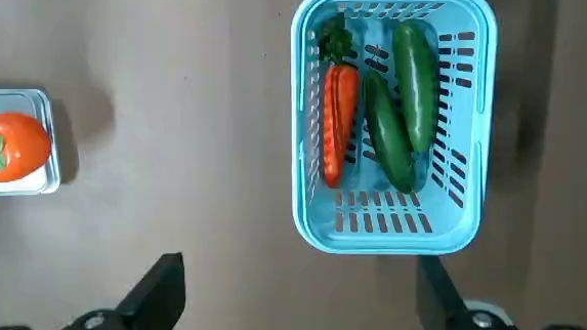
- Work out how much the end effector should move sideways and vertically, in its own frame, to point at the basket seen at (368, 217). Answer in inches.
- Aligning the claw with the basket seen at (368, 217) in the gripper's own frame takes 2.3 inches to the right and 3.9 inches down.
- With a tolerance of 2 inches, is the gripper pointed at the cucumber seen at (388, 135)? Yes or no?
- No
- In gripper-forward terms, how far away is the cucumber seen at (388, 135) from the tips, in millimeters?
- Only counting the approach direction, the cucumber seen at (388, 135) is forward of the fingertip plane by 336 millimeters.
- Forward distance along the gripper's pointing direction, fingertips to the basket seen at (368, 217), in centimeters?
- Moving straight along its axis, the tool tip reaches the level of the basket seen at (368, 217) after 31.2 centimeters.
